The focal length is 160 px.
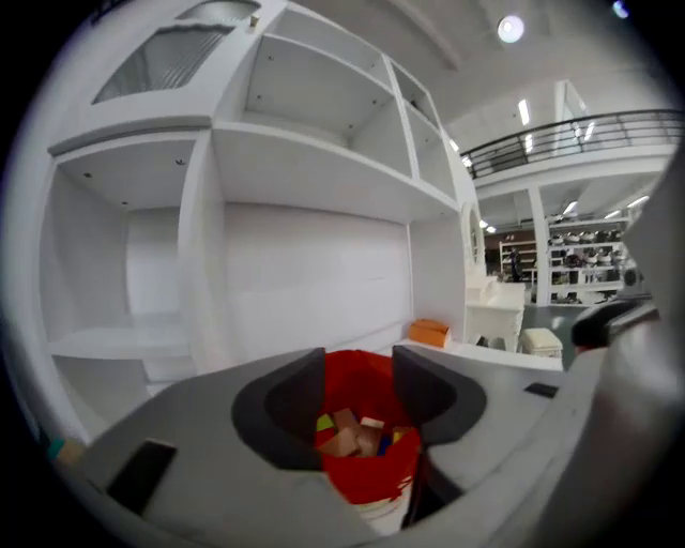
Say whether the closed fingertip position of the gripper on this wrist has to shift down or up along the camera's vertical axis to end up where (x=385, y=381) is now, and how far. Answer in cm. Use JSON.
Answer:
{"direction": "down", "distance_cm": 8.1}

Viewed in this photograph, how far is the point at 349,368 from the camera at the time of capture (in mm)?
206

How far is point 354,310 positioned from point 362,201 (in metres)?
0.33

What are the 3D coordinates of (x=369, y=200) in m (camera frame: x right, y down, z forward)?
(0.056, -0.188, 0.394)

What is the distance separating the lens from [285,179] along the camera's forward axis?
0.26 m

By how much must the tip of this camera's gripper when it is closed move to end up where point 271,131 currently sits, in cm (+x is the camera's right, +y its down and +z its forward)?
(-10.4, -23.3, 4.3)

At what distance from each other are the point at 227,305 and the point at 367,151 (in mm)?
562

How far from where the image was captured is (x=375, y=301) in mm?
555

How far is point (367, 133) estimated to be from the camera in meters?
0.41

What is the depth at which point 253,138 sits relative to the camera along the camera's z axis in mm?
153

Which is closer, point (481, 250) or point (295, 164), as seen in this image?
point (295, 164)

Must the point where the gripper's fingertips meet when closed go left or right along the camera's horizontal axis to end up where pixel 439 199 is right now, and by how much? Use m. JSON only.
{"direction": "right", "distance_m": 0.240}

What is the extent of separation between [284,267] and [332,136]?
1.527 feet

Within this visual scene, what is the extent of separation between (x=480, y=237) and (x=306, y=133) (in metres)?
1.73

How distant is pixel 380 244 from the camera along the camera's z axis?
570mm

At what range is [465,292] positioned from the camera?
0.48 metres

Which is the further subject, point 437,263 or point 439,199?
point 437,263

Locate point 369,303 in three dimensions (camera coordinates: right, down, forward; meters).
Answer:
(0.074, 0.102, 0.542)

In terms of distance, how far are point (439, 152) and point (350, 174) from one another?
475mm

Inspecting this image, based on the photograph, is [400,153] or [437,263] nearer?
[400,153]

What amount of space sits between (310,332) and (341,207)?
357 mm

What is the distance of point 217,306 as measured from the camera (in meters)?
0.21

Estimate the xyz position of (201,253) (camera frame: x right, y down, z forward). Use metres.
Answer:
(-0.168, -0.024, 0.148)

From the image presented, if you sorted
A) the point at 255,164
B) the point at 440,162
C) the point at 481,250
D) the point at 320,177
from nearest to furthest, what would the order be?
the point at 255,164 < the point at 320,177 < the point at 440,162 < the point at 481,250

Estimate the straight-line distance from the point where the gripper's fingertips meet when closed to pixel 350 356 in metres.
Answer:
0.12

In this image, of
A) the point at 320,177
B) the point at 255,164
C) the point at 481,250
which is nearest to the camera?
the point at 255,164

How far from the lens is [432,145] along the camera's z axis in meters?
0.48
